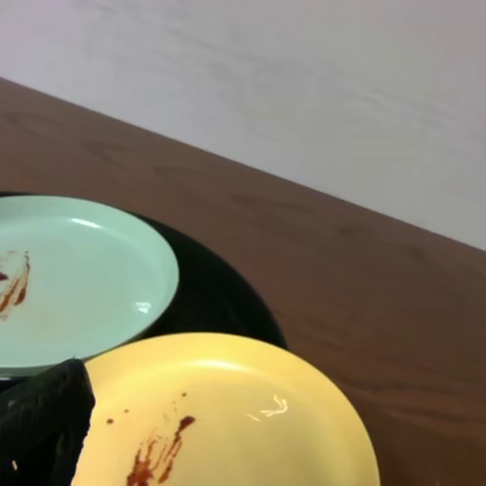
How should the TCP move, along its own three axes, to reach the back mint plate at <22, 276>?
Left 19.8 centimeters, down 7.9 centimeters, forward 19.6 centimeters
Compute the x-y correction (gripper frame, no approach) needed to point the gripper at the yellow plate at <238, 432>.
Left 3.5 centimeters, down 12.4 centimeters
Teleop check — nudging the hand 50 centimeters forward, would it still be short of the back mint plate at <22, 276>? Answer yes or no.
No
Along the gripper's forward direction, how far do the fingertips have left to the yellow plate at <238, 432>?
10.2 centimeters
